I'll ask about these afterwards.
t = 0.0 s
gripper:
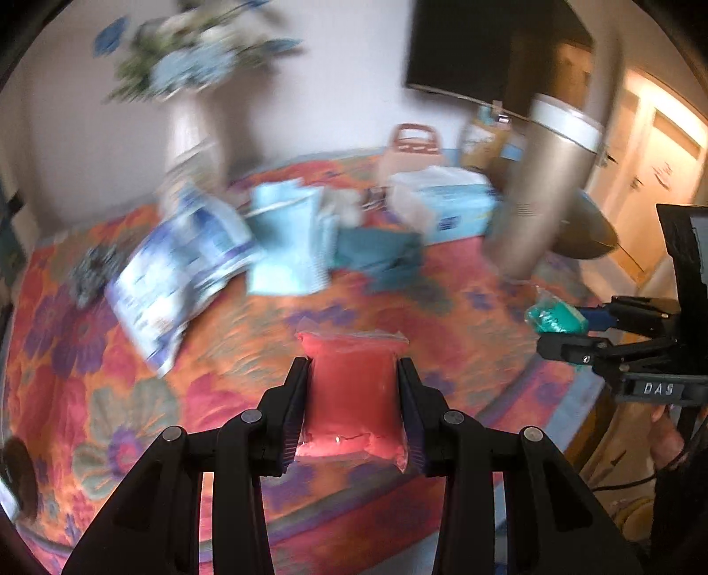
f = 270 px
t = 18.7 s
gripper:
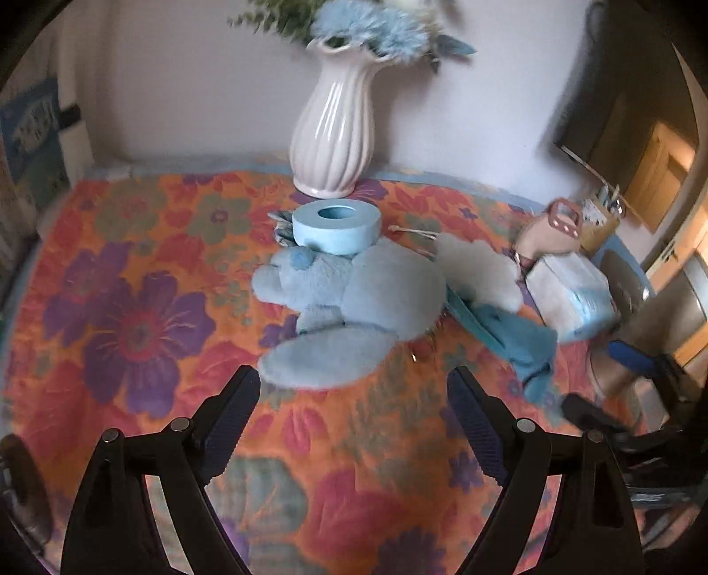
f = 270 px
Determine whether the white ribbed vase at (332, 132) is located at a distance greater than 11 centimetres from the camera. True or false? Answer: True.
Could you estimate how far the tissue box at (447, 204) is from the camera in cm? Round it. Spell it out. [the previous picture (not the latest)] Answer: Twenty-five centimetres.
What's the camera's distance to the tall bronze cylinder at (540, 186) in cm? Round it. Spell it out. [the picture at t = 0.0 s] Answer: Nineteen centimetres.
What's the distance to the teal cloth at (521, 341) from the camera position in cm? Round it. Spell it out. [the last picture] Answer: Nineteen centimetres.
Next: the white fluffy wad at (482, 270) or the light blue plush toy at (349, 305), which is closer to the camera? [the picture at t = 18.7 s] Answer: The light blue plush toy.
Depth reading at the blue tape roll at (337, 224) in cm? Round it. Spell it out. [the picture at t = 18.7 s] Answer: Eighteen centimetres.
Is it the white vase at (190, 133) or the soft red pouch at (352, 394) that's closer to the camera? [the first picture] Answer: The soft red pouch.
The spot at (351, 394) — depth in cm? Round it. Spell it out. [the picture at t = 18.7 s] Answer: Sixteen centimetres.
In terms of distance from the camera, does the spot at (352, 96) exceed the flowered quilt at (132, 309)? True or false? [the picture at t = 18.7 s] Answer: True.
